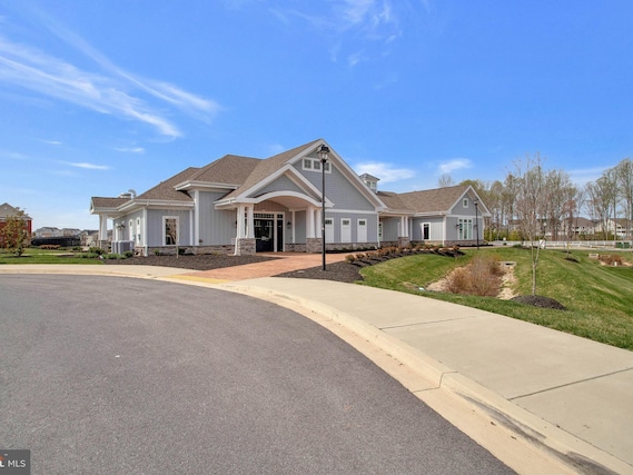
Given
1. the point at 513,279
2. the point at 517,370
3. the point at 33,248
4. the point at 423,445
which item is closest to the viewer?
the point at 423,445

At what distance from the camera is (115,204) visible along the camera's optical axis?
32143mm

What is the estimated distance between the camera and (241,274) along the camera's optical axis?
15015 millimetres

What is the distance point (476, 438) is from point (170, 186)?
84.5ft

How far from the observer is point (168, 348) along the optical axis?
18.5 ft

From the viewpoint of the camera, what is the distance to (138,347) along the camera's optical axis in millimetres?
5706

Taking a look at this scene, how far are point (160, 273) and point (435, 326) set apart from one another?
12.8 metres

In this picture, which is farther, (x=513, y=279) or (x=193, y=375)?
(x=513, y=279)

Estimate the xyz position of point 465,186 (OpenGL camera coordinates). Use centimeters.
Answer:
(1502, 515, -3877)

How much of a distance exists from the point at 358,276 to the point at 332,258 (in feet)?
21.0

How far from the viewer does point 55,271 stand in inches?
673

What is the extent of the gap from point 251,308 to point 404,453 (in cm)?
603

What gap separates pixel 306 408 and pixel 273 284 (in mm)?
8351

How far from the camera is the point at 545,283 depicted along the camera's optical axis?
1707 centimetres

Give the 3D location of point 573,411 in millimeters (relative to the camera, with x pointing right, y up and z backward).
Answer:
(2325, -1572, -3498)

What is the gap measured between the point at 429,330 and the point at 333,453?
363 centimetres

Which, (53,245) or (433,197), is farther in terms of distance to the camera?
(53,245)

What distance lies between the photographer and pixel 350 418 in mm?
3604

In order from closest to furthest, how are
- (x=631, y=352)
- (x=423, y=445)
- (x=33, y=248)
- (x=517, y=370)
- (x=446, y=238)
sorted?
(x=423, y=445) < (x=517, y=370) < (x=631, y=352) < (x=446, y=238) < (x=33, y=248)

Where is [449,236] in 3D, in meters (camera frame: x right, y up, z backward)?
(13.03, 0.10, -37.54)

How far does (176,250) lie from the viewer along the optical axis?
2298 cm

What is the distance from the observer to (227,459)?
2.89 m
